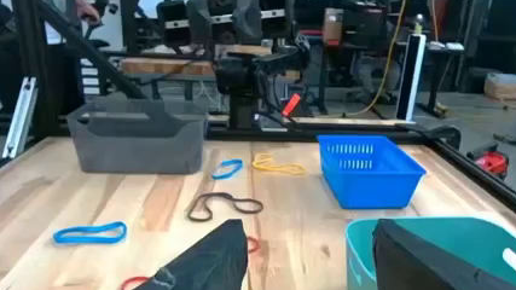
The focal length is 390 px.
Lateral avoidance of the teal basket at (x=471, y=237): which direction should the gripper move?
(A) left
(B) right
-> (A)
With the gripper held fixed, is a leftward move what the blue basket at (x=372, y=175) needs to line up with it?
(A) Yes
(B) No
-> (A)
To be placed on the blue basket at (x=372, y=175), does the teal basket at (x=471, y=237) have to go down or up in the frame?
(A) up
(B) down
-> (A)
